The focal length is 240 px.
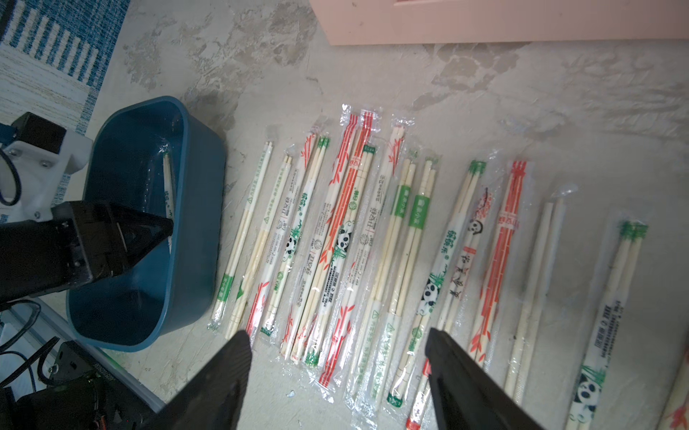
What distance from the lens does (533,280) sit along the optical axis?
0.183 metres

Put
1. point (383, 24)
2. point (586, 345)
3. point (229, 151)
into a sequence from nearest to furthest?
point (586, 345)
point (383, 24)
point (229, 151)

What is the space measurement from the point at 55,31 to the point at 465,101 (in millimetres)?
689

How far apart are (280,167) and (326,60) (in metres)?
0.128

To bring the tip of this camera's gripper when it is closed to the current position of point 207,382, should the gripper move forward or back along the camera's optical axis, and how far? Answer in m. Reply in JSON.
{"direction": "back", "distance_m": 0.026}

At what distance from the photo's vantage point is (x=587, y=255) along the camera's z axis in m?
0.176

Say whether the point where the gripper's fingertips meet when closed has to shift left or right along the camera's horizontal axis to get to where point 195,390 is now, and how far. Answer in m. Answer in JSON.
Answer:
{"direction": "left", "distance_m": 0.040}

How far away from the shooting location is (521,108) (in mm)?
206

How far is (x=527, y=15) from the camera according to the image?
0.187 metres

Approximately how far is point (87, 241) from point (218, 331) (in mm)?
146

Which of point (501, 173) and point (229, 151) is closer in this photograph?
point (501, 173)

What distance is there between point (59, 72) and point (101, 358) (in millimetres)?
483

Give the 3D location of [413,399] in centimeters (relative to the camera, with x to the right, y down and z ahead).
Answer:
(6.1, 14.2, 19.9)

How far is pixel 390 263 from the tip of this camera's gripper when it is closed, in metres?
0.135

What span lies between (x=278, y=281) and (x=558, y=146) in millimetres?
273

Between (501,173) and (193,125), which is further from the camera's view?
(193,125)

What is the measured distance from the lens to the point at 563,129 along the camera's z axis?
0.634 feet

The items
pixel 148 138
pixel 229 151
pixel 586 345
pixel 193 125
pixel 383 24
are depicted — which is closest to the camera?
pixel 586 345

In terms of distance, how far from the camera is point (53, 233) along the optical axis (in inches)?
7.68

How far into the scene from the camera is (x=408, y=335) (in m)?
0.210

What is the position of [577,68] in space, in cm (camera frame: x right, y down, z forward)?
(19.4, -11.1, 19.6)

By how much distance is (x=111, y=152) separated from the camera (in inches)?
12.08

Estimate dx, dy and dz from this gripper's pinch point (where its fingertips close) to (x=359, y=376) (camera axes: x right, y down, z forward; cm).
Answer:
(1.7, 8.4, 11.8)

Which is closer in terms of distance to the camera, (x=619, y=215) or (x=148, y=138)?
(x=619, y=215)

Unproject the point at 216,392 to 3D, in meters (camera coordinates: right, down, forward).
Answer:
(-0.036, 0.049, 0.071)

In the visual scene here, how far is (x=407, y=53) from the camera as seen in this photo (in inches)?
9.82

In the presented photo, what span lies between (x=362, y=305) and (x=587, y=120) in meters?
0.230
